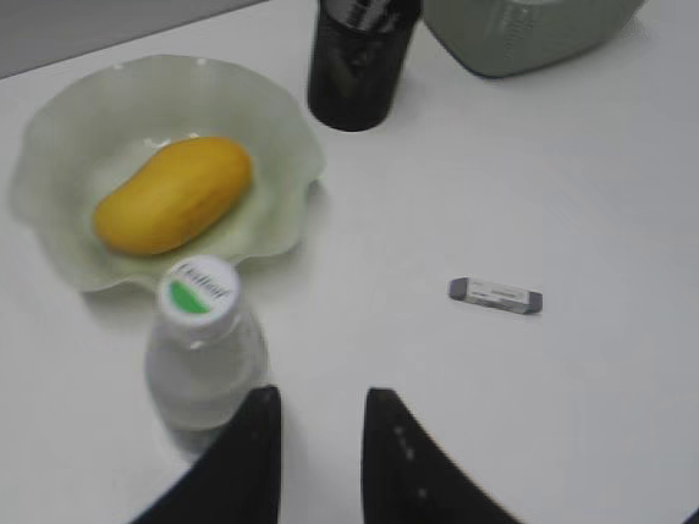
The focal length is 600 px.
Is it true that the mango is anywhere but the right half of the image?
Yes

At a constant speed, which of the bottle at (205,357) or the mango would the camera reach later if heading straight for it?
The mango

With depth measured from the camera, does `depth(the bottle at (205,357)) > depth(the mango)` hold?
No

If the camera rolled a full turn around its lens axis, which side of the image would the bottle at (205,357) be on, left or right?
Left

Seen from the camera, would moving rightward make the gripper's sideways miss of the bottle at (205,357) worse?
Yes

To lose sight of the mango as quickly as possible by panning, which way should the camera go, left or right?
Right

